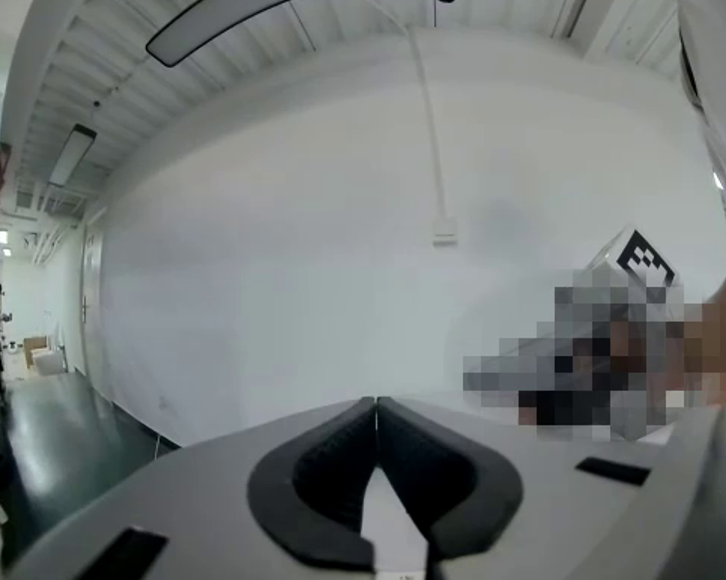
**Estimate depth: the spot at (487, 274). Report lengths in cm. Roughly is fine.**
75 cm from the camera.

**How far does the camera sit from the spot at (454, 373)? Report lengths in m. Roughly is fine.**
About 0.77 m.

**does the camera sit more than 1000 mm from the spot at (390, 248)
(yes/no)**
No

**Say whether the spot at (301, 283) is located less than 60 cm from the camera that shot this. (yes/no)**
No

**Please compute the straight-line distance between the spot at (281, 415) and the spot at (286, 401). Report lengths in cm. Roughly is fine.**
I get 8 cm.

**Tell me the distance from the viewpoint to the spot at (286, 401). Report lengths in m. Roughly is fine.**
It's 0.94 m away.

